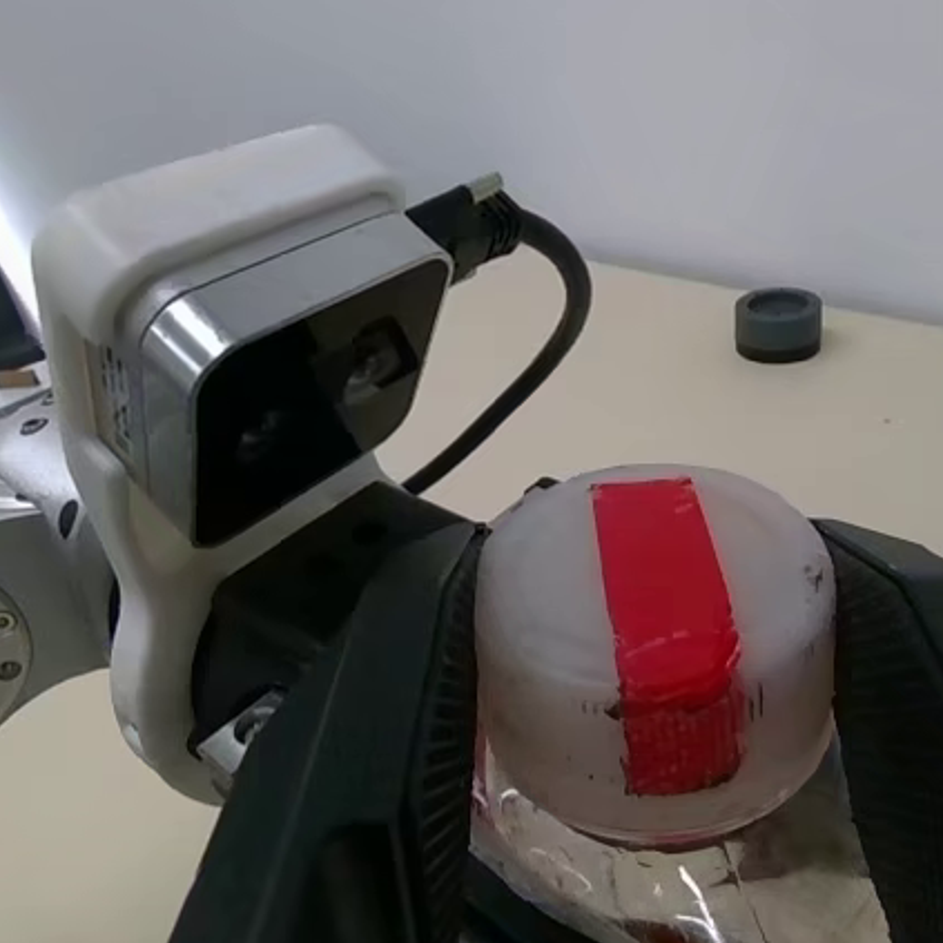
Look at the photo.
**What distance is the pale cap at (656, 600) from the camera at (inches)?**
Approx. 3.3 in.

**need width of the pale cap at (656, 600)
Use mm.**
Approx. 35 mm.

